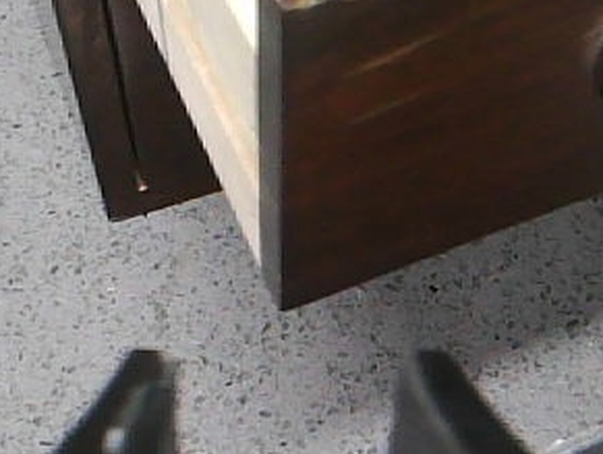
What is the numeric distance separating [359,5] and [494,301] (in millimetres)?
206

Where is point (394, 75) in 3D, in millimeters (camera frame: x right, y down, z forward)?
(13, -21, 139)

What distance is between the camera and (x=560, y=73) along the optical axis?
0.511ft

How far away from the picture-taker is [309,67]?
0.130 metres

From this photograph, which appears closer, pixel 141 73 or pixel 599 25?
pixel 599 25

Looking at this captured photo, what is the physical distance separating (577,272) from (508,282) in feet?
0.071

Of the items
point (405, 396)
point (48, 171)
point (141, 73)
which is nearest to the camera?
point (405, 396)

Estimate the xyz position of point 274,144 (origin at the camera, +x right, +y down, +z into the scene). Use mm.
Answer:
(-4, -12, 144)

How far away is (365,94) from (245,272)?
0.188m

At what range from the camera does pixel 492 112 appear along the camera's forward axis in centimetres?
15.6

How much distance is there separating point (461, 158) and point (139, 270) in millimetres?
179

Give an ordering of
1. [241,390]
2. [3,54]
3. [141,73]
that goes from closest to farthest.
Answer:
[141,73], [241,390], [3,54]

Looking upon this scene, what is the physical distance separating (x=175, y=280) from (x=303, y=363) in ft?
0.159

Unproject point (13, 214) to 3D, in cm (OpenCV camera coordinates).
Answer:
(-9.4, -0.4, 33.4)

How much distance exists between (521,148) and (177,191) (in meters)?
0.179

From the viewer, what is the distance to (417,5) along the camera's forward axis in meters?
0.128

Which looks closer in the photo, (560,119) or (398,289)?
(560,119)

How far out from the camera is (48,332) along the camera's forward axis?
0.311 meters

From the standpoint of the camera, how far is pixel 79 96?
280 mm

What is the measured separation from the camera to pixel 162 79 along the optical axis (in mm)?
284

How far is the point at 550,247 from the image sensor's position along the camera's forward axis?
32.7cm

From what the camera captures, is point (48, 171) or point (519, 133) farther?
point (48, 171)

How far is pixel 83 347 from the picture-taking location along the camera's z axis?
0.308m
